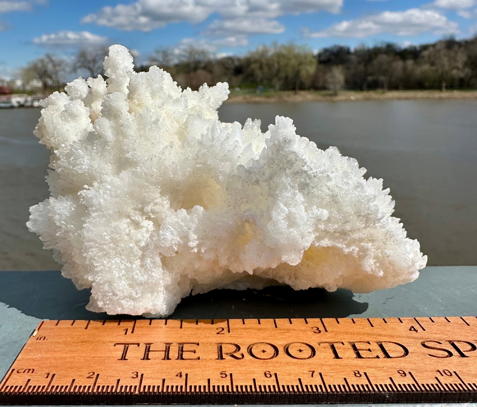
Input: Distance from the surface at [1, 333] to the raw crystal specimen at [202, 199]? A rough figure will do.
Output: 68 mm.
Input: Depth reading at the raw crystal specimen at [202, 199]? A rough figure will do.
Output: 172 mm.
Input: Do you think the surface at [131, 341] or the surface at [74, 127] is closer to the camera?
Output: The surface at [131, 341].
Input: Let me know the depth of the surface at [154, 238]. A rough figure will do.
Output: 157 mm.
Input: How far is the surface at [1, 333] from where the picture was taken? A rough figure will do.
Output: 159 mm.
